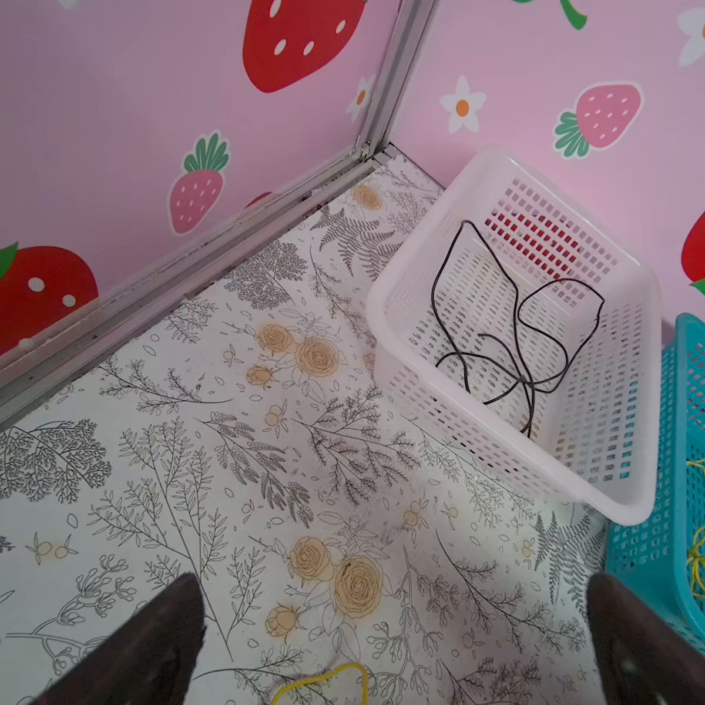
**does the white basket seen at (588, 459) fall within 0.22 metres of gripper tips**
No.

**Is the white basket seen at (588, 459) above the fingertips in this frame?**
Yes.

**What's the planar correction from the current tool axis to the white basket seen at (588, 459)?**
0.179 metres right, 0.143 metres down.

